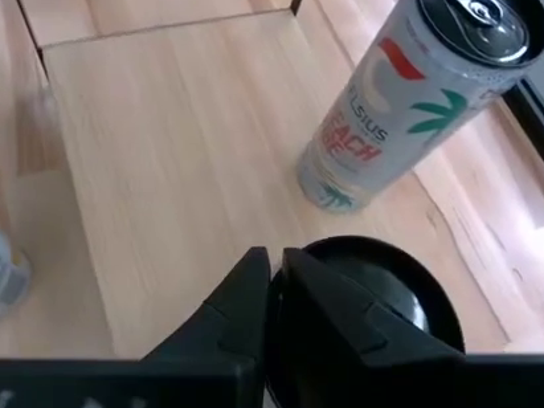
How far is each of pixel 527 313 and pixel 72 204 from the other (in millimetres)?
360

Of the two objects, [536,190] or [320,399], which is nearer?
[320,399]

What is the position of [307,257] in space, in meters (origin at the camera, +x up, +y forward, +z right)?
(-0.012, 0.100, 0.008)

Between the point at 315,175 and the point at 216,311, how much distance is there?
209mm

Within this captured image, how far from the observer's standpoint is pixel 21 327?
0.871ft

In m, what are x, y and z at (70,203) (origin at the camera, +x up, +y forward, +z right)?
(0.001, 0.300, -0.145)

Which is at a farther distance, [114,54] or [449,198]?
[449,198]

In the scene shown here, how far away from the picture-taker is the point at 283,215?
28.7 cm

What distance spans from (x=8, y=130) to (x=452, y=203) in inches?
14.19

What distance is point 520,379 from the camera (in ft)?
0.12

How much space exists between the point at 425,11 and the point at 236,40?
0.20 m

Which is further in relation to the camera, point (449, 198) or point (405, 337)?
point (449, 198)

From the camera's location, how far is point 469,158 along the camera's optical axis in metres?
0.40

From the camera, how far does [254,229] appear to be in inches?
10.98

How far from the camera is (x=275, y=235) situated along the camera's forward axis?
0.28 metres

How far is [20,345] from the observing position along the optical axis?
26.2 cm

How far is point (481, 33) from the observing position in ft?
0.53

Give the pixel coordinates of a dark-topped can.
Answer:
[395,282]
